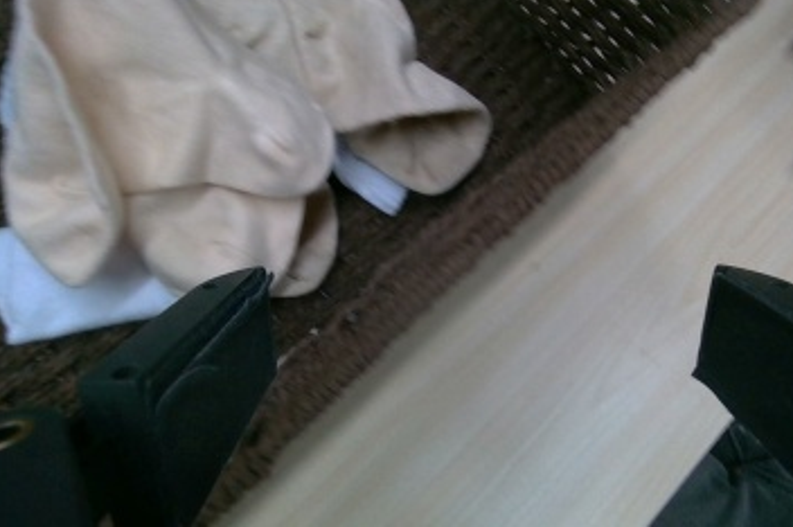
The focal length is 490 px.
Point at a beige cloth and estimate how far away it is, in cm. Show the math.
Pixel: (199, 131)
Endpoints: (5, 141), (487, 141)
Apparent size = 487 − 5 = 482 px
Actual size ≈ 19.5 cm
Depth = focal length × actual size / apparent size = 490 × 19.5 / 482 = 19.8 cm
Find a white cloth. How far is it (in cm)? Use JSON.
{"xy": [41, 296], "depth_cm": 20.1}
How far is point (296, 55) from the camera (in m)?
0.23
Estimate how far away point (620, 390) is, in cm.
27.8
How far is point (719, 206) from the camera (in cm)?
30.9
